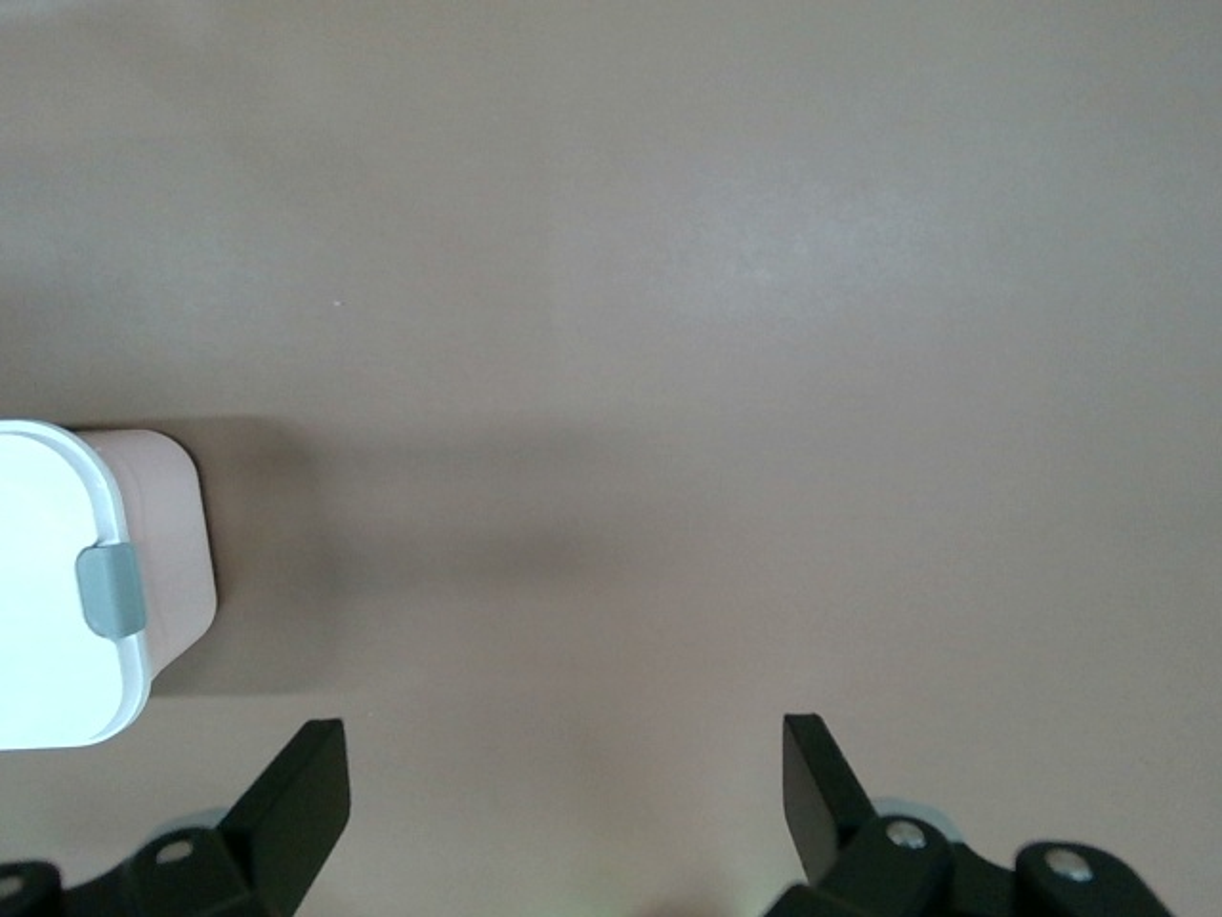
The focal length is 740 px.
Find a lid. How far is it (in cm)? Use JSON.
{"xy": [73, 658], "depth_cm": 51.4}
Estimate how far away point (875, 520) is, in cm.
61.1
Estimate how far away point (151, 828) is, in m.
0.719
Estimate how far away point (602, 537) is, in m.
0.631
